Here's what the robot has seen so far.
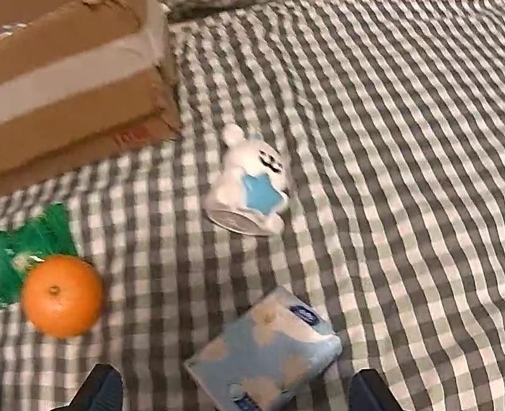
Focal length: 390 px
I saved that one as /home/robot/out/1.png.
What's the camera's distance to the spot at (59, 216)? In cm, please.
27.1cm
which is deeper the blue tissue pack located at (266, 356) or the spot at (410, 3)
the spot at (410, 3)
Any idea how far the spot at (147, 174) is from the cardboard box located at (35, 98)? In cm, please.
10.8cm
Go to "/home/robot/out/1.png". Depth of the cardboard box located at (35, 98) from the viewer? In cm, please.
22.5cm
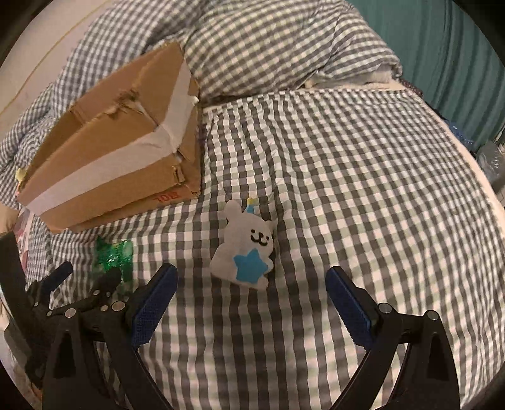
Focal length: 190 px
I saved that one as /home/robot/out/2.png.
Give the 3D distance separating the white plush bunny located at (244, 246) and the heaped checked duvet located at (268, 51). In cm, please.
29.6cm
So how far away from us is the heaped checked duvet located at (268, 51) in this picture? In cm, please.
23.2cm
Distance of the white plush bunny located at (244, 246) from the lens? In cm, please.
15.7cm
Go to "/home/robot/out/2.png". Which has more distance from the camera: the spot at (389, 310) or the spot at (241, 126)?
the spot at (241, 126)
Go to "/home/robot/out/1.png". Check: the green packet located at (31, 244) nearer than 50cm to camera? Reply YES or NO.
YES
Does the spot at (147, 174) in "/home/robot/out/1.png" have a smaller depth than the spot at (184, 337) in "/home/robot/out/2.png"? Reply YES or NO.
NO
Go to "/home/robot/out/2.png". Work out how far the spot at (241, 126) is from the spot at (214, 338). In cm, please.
28.1cm
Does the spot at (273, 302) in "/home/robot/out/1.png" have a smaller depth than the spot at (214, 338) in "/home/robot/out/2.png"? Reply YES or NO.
NO
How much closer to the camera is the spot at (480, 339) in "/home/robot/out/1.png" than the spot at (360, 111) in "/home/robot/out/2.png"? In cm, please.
5.5cm
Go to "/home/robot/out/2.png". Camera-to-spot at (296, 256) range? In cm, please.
17.0cm
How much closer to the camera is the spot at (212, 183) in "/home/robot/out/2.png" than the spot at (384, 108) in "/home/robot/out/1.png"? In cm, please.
7.1cm
